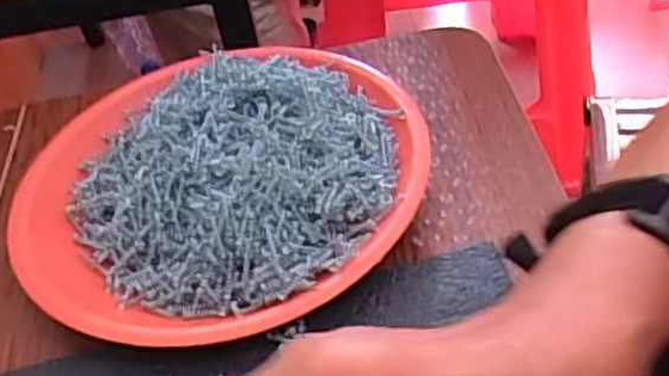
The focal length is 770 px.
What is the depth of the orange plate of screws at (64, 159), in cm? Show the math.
Endpoints: (4, 246), (430, 140)
Real size ≈ 21.0 cm
Size in the image = √((430 − 4)² + (246 − 140)²) = 439 px
Depth = focal length × real size ÷ size in the image = 770 × 21.0 ÷ 439 = 36.8 cm
